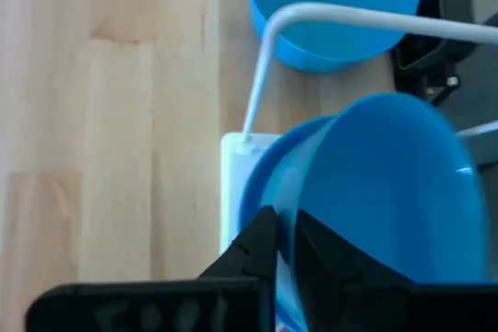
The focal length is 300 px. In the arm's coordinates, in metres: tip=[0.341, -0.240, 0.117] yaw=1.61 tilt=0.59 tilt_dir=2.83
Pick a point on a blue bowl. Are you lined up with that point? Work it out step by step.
Blue bowl: pixel (319, 46)
Where the gripper would land: (242, 224)
Offset right in the picture ≈ 0.037 m
Offset up in the picture ≈ 0.108 m
Picture right, in the arm's axes = (cos(yaw), sin(yaw)) = (cos(1.61), sin(1.61)) = (-0.039, 0.999)
Picture up, in the arm's axes = (-sin(yaw), cos(yaw)) = (-0.999, -0.039)
Move = offset right · picture right + offset up · picture up = 0.037 · (-0.039, 0.999) + 0.108 · (-0.999, -0.039) = (-0.109, 0.033) m
Target = tip + move = (0.341, -0.240) + (-0.109, 0.033) = (0.232, -0.207) m
Distance to move = √((-0.109)² + 0.033²) = 0.114 m
Lined up (within 0.02 m)? 0.114 ≥ 0.02, so no
